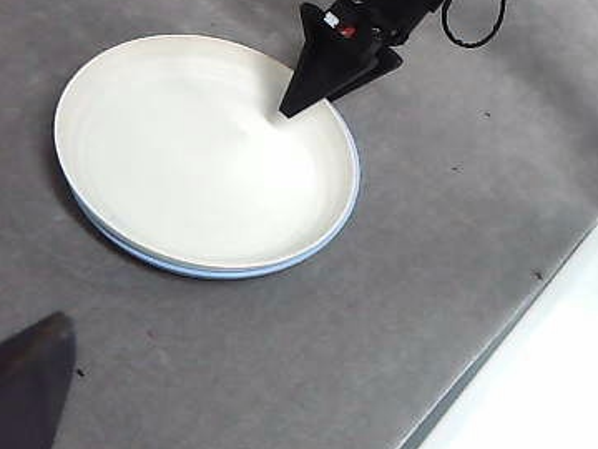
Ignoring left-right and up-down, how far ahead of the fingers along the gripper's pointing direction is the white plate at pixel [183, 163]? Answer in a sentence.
The approach-axis offset between the TCP and the white plate at pixel [183, 163] is 0.379 metres.
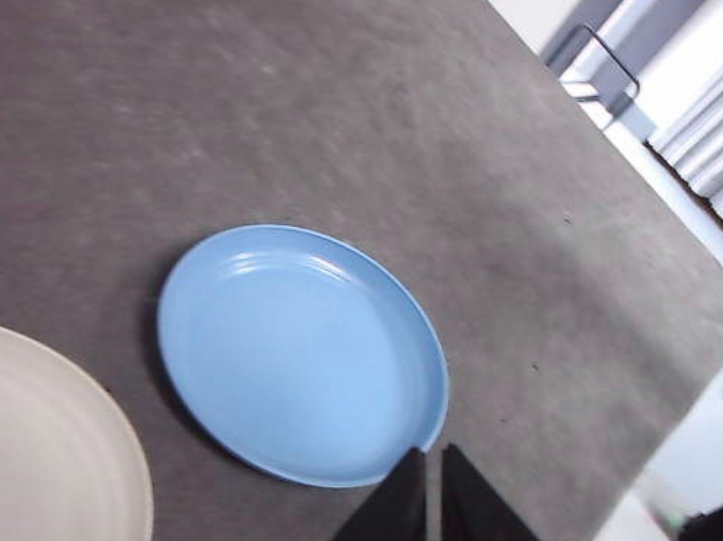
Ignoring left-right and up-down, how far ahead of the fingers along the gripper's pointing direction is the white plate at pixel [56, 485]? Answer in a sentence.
The approach-axis offset between the TCP and the white plate at pixel [56, 485] is 0.163 metres.
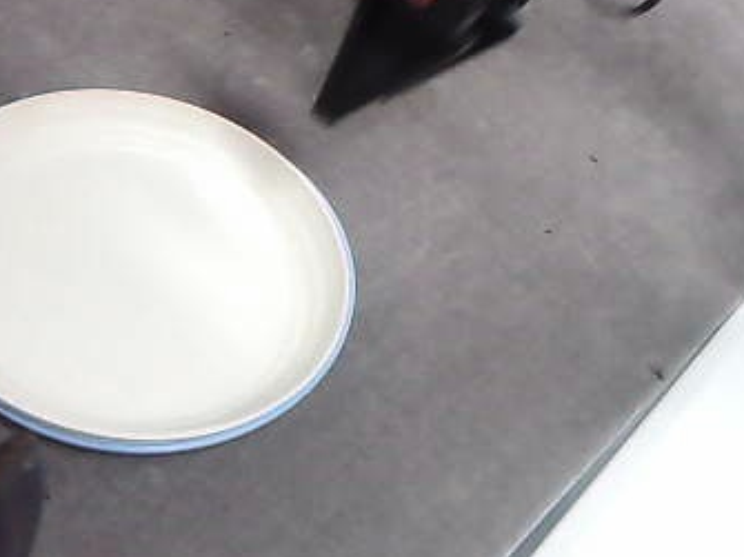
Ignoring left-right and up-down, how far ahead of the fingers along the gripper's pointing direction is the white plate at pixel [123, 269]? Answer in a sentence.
The approach-axis offset between the TCP and the white plate is 0.344 metres.
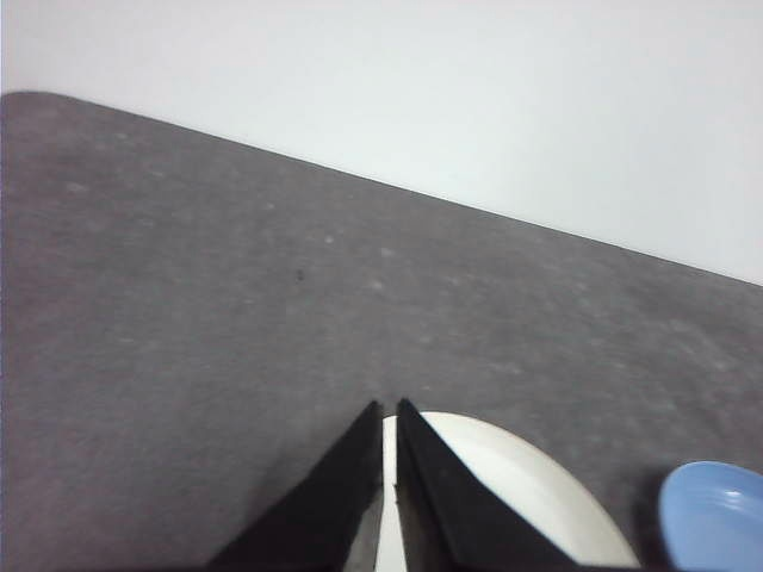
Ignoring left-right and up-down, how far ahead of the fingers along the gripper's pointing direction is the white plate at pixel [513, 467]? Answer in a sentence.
The approach-axis offset between the TCP and the white plate at pixel [513, 467] is 0.199 metres.
